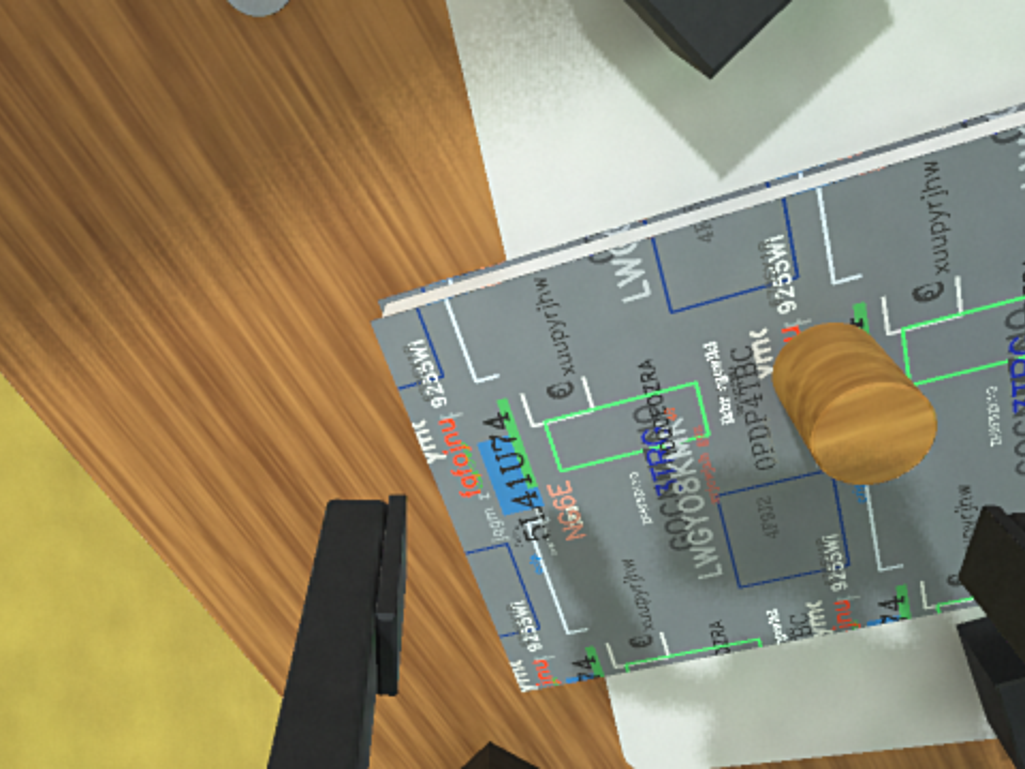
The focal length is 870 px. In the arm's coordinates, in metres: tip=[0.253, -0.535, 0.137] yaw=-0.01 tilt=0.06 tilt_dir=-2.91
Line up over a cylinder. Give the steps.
Cylinder: at (853, 404)
Spot straight below the gripper: (607, 268)
Gap right in the image ≈ 0.051 m
Gap up in the image ≈ -0.017 m
Image right, in the arm's axes = (cos(yaw), sin(yaw)) = (cos(-0.01), sin(-0.01)) = (1.000, -0.010)
Image up, in the arm's axes = (-sin(yaw), cos(yaw)) = (0.010, 1.000)
Move = gap right * image right + gap up * image up = 0.051 * (1.000, -0.010) + (-0.017) * (0.010, 1.000) = (0.051, -0.018) m
Goal = tip + move = (0.253, -0.535) + (0.051, -0.018) = (0.304, -0.553) m
Length of the move = sqrt(0.051^2 + (-0.018)^2) = 0.054 m
Already lined up (within 0.02 m)? 0.054 >= 0.02, so no
